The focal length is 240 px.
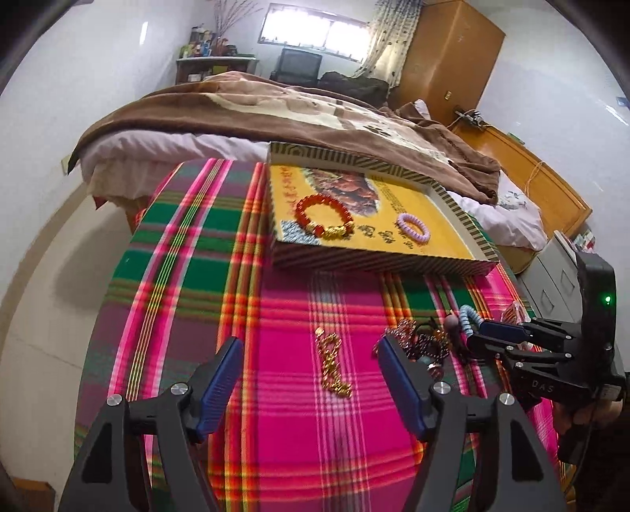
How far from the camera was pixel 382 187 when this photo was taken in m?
0.38

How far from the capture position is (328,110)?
0.93m

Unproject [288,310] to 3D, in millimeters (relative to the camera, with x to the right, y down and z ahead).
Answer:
(-19, 27, 191)

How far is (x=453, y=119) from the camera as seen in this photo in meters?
1.56

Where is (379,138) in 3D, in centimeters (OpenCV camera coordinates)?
(26.3, -53.5, 81.0)

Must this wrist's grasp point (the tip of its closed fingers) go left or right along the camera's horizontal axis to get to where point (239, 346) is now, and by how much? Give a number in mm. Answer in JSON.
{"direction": "left", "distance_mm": 35}

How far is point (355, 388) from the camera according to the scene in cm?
16.1

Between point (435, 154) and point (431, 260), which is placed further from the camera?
point (435, 154)

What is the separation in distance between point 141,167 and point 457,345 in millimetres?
670

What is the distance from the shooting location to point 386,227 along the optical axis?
0.30m

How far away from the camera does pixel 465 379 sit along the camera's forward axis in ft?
0.60

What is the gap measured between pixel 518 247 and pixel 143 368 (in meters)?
1.20

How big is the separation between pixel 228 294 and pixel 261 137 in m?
0.48

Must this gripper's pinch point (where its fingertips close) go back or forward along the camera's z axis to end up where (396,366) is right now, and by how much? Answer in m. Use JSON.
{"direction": "back", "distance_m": 0.038}

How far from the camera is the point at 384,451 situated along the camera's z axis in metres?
0.13

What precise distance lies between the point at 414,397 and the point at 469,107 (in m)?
2.52

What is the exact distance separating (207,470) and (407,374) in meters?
0.13

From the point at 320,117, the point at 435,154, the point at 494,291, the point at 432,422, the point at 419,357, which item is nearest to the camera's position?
the point at 432,422

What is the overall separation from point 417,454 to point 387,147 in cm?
91.1

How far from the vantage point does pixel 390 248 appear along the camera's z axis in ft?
0.89

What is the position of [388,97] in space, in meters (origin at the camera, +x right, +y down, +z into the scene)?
(0.808, -1.900, 1.980)

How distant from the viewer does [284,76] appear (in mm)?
1817

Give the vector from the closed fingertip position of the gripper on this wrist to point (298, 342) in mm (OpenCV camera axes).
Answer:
(-10, 15, 44)

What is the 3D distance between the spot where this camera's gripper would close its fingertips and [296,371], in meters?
0.04

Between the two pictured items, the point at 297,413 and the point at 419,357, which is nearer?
the point at 297,413

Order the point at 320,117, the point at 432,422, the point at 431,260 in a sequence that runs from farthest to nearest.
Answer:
the point at 320,117, the point at 431,260, the point at 432,422
